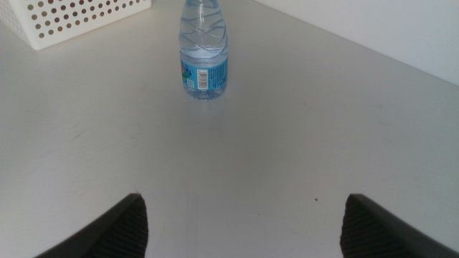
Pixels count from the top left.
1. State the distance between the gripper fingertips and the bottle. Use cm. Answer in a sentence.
It measures 32.0 cm.
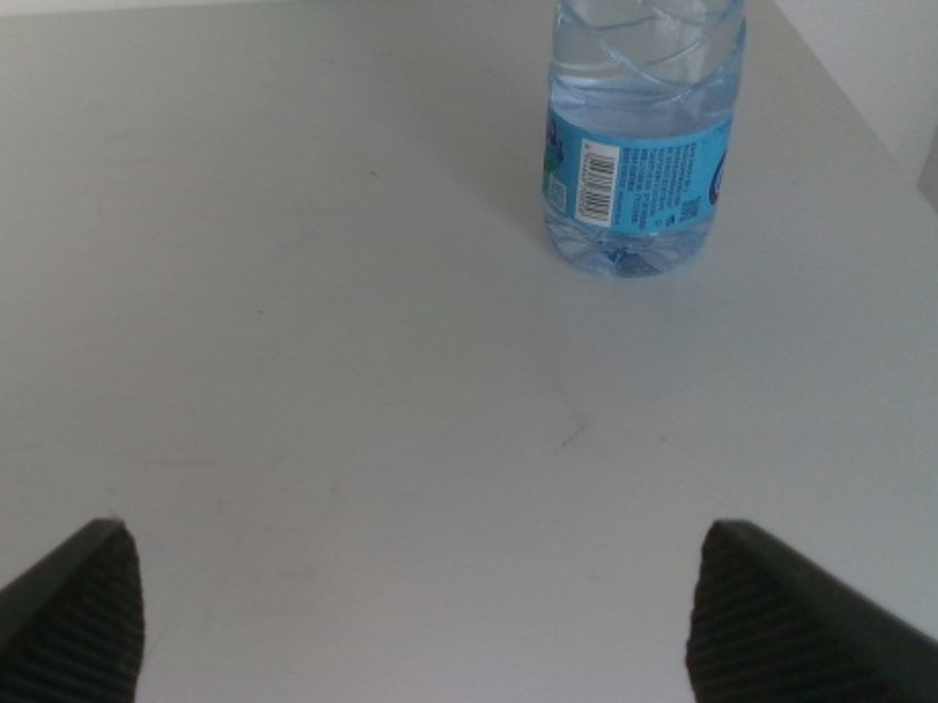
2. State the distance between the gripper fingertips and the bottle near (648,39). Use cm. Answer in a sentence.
It measures 23.7 cm.
